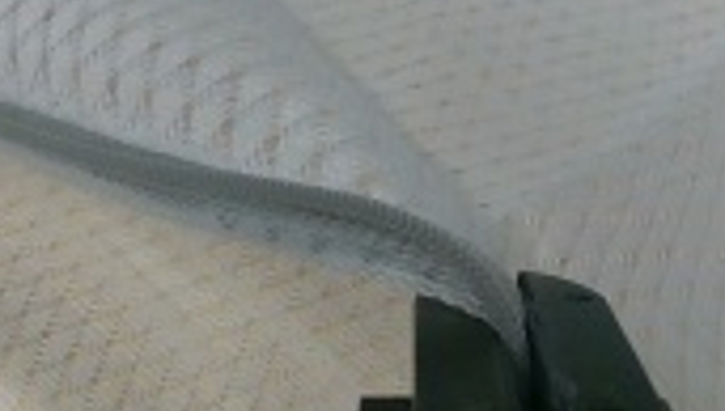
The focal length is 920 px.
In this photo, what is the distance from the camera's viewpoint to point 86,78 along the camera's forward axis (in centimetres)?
18.4

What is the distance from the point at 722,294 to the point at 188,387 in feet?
0.366

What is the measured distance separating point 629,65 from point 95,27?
0.391ft

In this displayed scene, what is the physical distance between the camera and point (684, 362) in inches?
7.23

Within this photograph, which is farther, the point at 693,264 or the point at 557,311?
the point at 693,264

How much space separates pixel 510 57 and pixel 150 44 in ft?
0.281

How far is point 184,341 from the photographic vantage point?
18.2 centimetres

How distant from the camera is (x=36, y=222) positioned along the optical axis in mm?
197

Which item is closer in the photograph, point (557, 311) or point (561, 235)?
point (557, 311)

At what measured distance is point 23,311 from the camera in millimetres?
187

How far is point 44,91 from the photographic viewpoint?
187mm

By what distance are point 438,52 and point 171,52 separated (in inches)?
2.76

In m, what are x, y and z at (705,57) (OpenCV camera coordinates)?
(0.081, -0.035, 0.216)

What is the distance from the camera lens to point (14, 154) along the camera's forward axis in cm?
20.2

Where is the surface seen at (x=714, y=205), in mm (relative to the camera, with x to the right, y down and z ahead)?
(78, 0, 199)

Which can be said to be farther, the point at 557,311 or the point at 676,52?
the point at 676,52

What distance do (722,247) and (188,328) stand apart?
11.4 centimetres

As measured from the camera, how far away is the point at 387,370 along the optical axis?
17.7 centimetres

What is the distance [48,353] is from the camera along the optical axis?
183 mm

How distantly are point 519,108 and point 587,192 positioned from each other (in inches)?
1.06

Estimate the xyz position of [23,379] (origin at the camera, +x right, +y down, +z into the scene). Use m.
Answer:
(-0.065, 0.034, 0.180)
